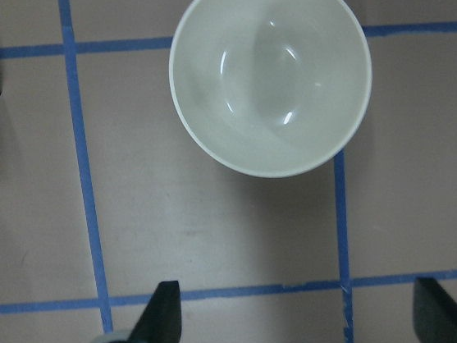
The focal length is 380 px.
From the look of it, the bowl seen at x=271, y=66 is 35 centimeters from the camera.
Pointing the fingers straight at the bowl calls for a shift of 1 centimeter to the left and 11 centimeters up.
